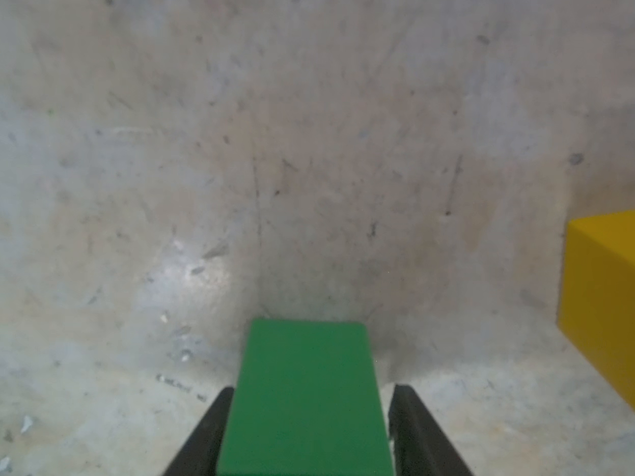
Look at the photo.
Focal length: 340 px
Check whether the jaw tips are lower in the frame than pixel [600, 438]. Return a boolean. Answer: false
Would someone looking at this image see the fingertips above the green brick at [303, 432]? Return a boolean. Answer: true
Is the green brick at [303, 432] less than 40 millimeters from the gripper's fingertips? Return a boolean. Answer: true
